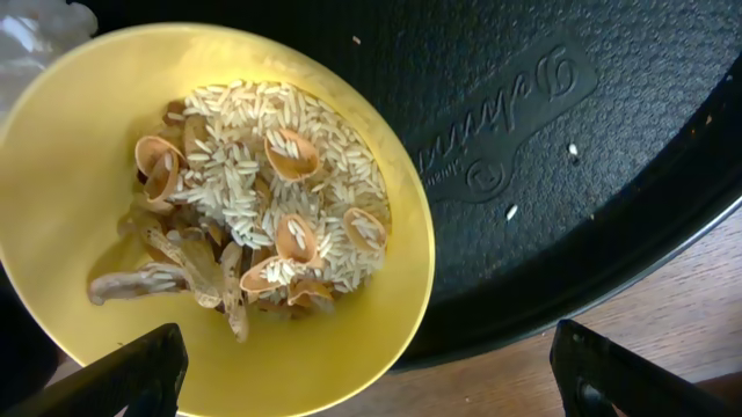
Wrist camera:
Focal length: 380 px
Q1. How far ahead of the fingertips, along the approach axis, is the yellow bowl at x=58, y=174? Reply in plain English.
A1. About 31 mm.

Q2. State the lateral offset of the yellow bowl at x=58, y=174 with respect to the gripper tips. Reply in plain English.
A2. 90 mm left, approximately.

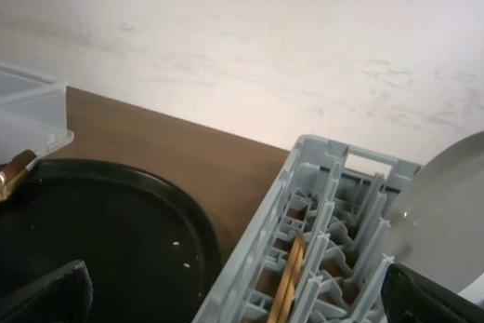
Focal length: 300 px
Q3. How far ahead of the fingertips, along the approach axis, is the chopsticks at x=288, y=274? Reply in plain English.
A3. About 158 mm.

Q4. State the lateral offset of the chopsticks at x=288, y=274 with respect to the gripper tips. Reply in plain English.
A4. 55 mm right, approximately.

